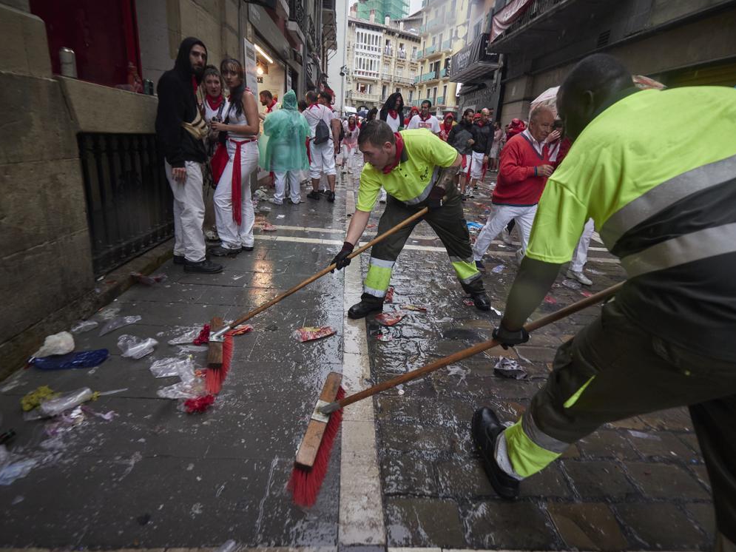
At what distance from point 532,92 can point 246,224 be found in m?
15.7

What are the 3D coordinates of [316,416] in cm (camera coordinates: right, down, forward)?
(-27, 76, 224)

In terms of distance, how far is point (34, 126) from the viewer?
2.83 m

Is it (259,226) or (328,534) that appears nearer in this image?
(328,534)

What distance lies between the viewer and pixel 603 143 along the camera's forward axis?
127cm

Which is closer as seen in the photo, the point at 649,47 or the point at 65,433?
the point at 65,433

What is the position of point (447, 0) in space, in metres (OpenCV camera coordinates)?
(8.69, -29.60, 42.83)

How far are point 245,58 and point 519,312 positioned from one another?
773 cm

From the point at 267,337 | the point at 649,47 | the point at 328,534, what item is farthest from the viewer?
the point at 649,47

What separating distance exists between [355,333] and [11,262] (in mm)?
2328

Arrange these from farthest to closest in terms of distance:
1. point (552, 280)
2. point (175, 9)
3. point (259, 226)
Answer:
point (259, 226) > point (175, 9) > point (552, 280)

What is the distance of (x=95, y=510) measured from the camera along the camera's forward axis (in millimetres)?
1841

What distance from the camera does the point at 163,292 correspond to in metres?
4.07

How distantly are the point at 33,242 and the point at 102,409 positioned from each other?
50.8 inches

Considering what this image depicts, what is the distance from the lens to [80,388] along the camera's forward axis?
2605 mm

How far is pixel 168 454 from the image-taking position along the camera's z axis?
7.02 ft

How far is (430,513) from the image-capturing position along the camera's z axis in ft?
6.07

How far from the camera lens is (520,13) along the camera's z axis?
15.1 meters

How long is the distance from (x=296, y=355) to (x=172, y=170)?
2478mm

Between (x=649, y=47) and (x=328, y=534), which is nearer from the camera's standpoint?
(x=328, y=534)

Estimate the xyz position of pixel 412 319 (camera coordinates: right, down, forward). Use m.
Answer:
(0.43, 0.41, 3.84)

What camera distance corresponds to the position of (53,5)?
376cm

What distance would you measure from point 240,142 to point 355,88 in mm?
72070
